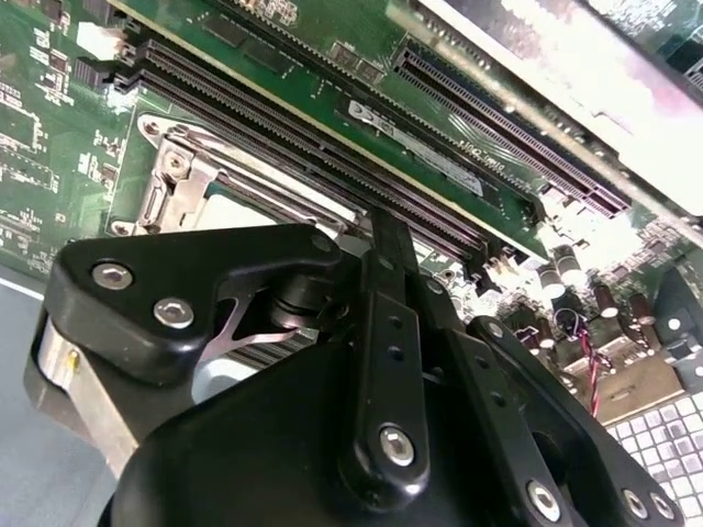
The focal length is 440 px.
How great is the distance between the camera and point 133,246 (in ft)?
0.26

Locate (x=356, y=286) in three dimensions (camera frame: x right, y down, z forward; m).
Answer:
(0.002, 0.006, 0.108)

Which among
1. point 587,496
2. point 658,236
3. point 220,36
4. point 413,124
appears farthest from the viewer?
point 658,236

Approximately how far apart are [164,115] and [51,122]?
0.04m

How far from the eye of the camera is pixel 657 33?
0.368ft

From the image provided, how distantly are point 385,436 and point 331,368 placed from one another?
20 millimetres

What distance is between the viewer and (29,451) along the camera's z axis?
17.6 cm

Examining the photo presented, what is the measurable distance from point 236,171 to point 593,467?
0.438ft

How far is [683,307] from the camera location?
0.542ft

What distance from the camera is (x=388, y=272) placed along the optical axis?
114 mm

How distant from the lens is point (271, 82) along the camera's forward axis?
0.353 feet

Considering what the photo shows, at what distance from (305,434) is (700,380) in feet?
0.54

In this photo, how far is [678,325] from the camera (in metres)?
0.17

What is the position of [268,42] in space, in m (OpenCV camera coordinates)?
(-0.022, -0.061, 0.120)

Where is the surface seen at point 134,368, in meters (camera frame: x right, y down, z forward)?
(-0.034, 0.017, 0.069)

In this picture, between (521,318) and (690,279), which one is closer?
(690,279)

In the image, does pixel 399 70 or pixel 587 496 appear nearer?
pixel 587 496

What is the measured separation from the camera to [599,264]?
0.17m

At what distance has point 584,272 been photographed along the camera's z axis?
173mm

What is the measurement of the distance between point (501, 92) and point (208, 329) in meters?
0.06

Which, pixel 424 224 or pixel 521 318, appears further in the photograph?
pixel 521 318

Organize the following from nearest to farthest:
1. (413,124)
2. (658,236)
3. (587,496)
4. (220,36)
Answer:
(587,496) → (220,36) → (413,124) → (658,236)

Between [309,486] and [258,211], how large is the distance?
117mm
